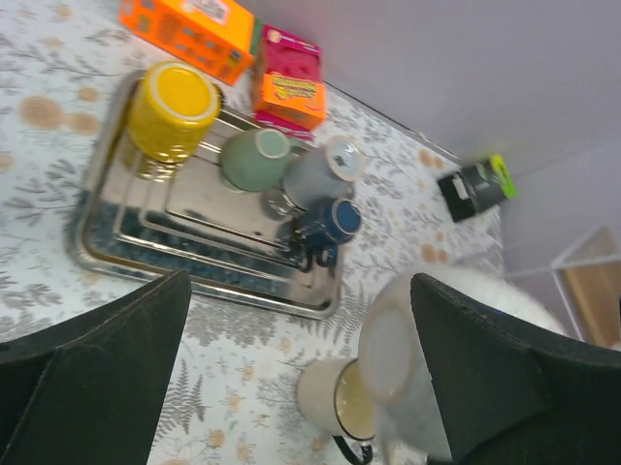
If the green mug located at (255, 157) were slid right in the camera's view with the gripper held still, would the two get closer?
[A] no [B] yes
[B] yes
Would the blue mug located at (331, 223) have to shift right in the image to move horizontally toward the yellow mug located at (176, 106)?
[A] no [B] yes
[A] no
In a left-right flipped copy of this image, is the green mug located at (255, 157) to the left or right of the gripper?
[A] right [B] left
[A] right
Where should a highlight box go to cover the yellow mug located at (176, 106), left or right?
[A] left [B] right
[A] left
